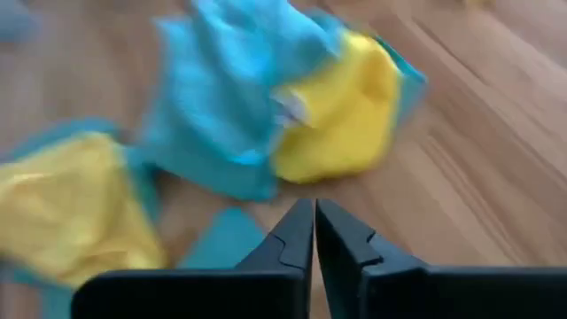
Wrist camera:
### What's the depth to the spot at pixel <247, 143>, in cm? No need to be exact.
21 centimeters

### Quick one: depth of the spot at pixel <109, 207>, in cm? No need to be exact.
26 centimeters

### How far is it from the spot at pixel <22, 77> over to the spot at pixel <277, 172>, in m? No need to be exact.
0.44 meters

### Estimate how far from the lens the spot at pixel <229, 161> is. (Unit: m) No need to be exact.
0.21 meters

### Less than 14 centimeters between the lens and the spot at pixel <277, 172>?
No

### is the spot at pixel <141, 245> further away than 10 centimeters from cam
Yes

